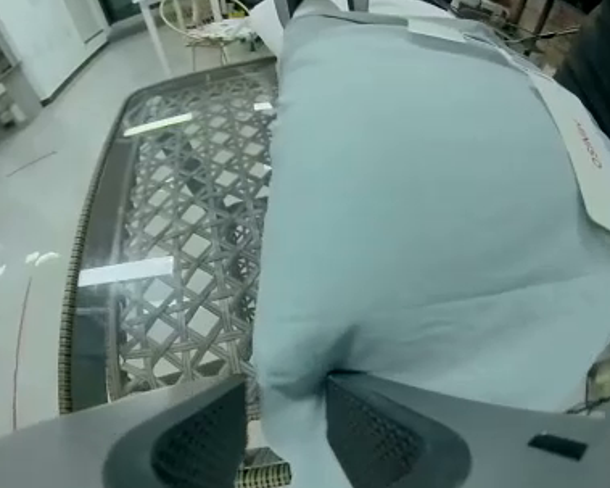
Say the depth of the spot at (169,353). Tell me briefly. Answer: Somewhere near 18.6 centimeters.
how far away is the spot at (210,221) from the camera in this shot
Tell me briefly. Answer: 25.6 centimeters or so.
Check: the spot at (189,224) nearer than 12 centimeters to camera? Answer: no
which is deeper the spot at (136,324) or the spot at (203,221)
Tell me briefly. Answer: The spot at (203,221) sits farther back.
